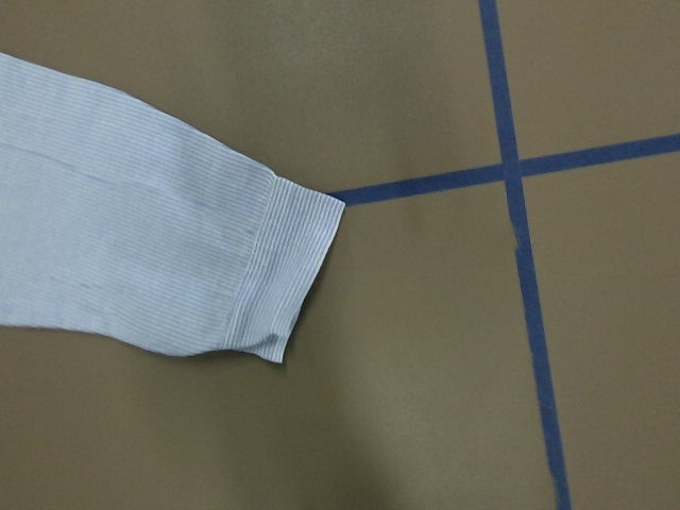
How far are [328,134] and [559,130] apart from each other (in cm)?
13.4

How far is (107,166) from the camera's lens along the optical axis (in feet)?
0.961

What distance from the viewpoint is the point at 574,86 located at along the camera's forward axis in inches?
11.16

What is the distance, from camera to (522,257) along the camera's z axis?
11.43 inches

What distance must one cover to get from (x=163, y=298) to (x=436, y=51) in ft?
0.707

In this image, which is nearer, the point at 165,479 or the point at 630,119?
the point at 630,119

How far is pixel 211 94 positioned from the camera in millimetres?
291

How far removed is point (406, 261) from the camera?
11.54 inches

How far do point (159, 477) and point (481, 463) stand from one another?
0.652 feet

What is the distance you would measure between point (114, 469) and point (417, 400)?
0.193m

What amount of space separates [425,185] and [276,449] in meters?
0.185

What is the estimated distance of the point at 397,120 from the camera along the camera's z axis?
28.8 cm

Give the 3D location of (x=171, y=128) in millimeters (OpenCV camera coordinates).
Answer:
(-100, -74, 290)

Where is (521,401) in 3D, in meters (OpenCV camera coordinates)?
(0.108, 0.089, 0.295)

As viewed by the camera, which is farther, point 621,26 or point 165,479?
point 165,479

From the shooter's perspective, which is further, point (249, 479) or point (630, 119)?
point (249, 479)

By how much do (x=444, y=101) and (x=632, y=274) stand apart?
15.1 cm

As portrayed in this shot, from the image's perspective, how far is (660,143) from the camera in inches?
11.17

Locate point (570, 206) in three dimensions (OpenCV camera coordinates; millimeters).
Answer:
(134, -27, 288)

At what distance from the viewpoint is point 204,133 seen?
29.1 cm

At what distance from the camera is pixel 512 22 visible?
282 mm
